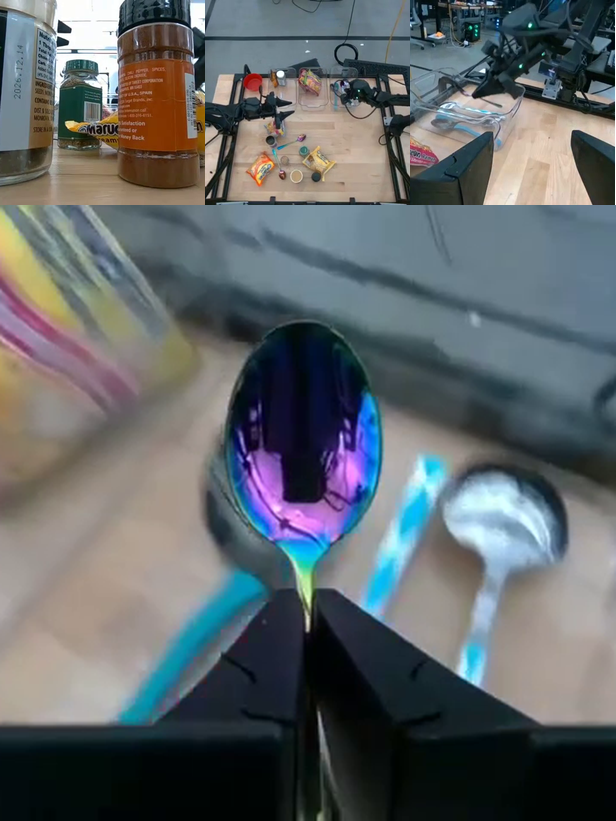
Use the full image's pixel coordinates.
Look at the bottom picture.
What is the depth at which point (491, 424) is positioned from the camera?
228 millimetres

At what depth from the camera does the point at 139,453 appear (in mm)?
234

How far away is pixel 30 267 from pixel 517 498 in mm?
197

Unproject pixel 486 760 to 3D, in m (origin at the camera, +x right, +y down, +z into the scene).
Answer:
(0.013, 0.018, 0.042)

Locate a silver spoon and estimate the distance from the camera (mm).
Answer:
(500, 522), 200 mm

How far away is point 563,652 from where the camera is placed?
0.608 feet

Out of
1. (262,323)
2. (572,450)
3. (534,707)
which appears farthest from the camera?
(262,323)

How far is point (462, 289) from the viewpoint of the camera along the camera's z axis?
0.229 m

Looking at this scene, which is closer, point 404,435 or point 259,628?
point 259,628

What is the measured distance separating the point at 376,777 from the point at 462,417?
187mm

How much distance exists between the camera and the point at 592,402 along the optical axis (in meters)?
0.219

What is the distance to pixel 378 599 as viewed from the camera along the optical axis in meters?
0.186

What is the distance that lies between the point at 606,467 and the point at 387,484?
80 mm

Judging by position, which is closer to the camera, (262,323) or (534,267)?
(534,267)

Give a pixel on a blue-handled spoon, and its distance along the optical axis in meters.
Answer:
(401, 554), 0.193 meters

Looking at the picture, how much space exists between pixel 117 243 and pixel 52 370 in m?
0.060

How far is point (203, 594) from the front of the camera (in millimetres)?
200

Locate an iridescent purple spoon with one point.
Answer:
(304, 428)

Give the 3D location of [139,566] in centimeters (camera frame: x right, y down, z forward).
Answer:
(-6.5, 2.1, 20.6)

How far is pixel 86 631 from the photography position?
0.631ft
